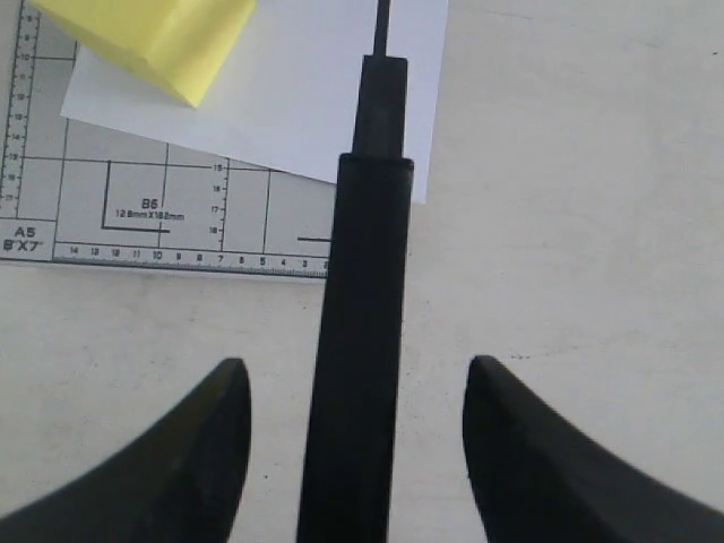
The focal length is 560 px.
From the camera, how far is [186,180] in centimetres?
27.0

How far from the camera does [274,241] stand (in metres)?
0.265

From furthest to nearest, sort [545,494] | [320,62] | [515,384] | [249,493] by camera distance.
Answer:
[249,493]
[320,62]
[515,384]
[545,494]

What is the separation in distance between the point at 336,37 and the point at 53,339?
0.718 feet

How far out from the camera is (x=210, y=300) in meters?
0.302

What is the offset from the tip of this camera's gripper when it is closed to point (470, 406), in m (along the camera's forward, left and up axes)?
(-0.006, -0.023, -0.001)

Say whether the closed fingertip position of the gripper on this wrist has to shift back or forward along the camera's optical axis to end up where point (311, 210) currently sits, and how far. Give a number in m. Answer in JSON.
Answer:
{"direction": "forward", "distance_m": 0.146}

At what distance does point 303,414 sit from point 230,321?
6.3 centimetres

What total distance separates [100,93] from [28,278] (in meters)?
0.112

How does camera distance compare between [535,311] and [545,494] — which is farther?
[535,311]

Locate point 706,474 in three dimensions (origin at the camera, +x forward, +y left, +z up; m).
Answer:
(0.281, -0.173, -0.114)

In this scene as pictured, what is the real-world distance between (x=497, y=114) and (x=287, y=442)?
0.679ft

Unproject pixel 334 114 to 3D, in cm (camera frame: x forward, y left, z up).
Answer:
(26.8, 1.2, 6.4)

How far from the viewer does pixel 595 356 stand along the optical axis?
0.288 metres

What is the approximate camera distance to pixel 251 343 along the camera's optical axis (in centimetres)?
29.8

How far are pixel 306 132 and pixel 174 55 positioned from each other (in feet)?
0.219

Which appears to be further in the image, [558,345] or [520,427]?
[558,345]

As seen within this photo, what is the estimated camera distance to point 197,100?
272 mm

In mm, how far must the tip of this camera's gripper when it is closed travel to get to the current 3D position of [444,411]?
184

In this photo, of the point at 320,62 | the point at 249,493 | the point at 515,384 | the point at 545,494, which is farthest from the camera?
the point at 249,493

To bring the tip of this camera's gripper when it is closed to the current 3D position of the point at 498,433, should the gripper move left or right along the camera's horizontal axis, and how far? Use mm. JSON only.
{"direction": "right", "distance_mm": 24}

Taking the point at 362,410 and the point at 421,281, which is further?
the point at 421,281

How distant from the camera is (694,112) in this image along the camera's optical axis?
296 mm

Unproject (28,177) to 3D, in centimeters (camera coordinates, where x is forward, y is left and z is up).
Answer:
(27.5, 16.2, 3.4)

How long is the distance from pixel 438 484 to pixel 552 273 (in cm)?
12.4

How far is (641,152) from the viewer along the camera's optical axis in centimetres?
29.6

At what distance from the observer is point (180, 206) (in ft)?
0.884
